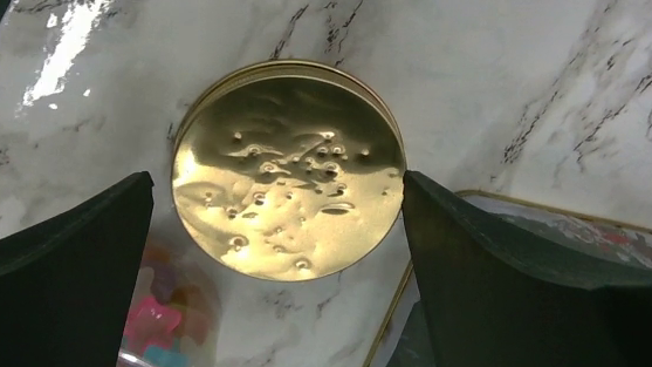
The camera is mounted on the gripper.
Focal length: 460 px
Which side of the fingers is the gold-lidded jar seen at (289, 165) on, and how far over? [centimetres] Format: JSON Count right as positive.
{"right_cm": 0.4}
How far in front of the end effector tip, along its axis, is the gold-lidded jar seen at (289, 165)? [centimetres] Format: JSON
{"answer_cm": 0.9}
